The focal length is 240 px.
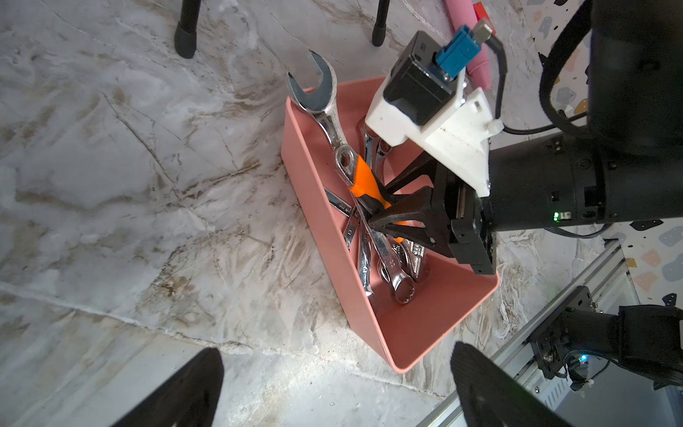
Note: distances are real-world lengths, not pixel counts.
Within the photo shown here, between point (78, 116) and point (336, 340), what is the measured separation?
0.983 feet

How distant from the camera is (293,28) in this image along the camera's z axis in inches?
11.41

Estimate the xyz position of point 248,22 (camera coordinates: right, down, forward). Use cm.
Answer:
(-10.0, -20.9, 26.8)

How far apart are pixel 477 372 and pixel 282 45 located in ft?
1.09

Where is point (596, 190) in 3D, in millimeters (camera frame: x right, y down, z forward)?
(135, -16, 125)

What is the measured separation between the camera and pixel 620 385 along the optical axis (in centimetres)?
47.5

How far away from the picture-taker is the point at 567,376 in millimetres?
410

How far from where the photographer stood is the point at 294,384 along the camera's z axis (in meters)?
0.24

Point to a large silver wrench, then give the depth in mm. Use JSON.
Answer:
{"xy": [313, 93], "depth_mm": 186}

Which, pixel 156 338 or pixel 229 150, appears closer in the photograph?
pixel 156 338

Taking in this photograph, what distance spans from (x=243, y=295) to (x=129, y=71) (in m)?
0.22

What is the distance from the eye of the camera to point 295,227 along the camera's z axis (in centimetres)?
25.9

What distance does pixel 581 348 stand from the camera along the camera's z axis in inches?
15.22

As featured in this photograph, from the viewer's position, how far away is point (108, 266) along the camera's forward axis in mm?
192

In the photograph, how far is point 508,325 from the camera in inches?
14.65

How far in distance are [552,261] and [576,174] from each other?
0.43 m

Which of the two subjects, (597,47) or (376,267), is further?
(376,267)

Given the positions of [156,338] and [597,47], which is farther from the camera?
[156,338]
